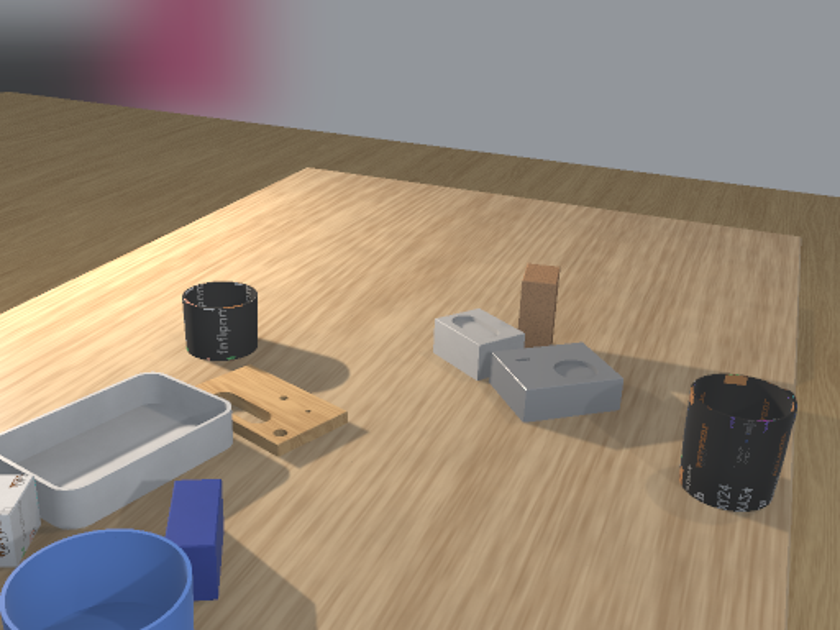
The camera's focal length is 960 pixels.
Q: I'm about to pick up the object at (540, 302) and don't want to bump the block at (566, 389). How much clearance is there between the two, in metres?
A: approximately 0.023 m
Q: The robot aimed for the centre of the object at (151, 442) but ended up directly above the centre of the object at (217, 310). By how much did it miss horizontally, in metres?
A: approximately 0.218 m
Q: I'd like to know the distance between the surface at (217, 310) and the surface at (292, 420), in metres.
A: approximately 0.158 m
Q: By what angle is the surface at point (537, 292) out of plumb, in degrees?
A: approximately 0°
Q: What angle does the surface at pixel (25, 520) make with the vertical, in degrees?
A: approximately 0°
